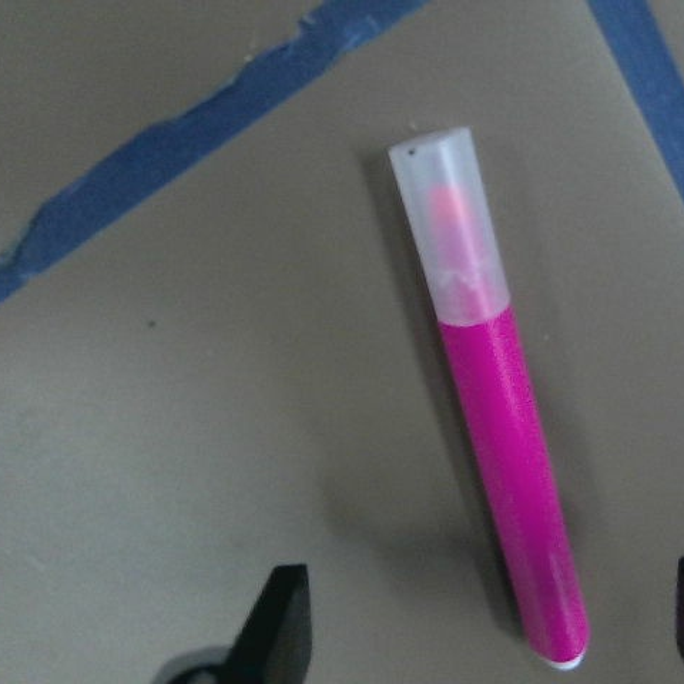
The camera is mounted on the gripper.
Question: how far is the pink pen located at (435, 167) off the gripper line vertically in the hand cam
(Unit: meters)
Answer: up by 0.093

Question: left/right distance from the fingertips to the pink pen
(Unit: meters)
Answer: left by 0.013

